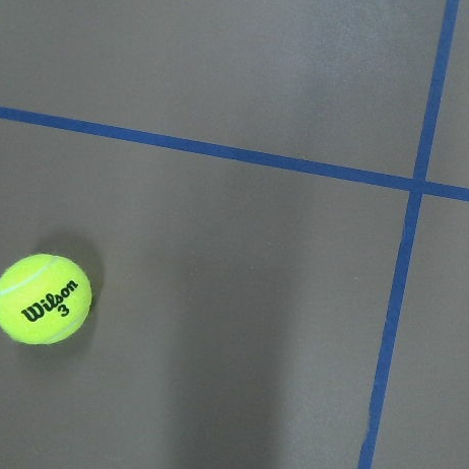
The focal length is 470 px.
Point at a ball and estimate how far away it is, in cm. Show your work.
Location: (42, 295)
Endpoints: (42, 254), (42, 343)
Apparent size = 343 - 254 = 89 px
True size ≈ 6.6 cm
Distance from the camera = focal length × true size / apparent size = 470 × 6.6 / 89 = 34.9 cm
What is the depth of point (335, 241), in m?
0.378
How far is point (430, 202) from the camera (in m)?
0.372
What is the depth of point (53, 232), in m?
0.402
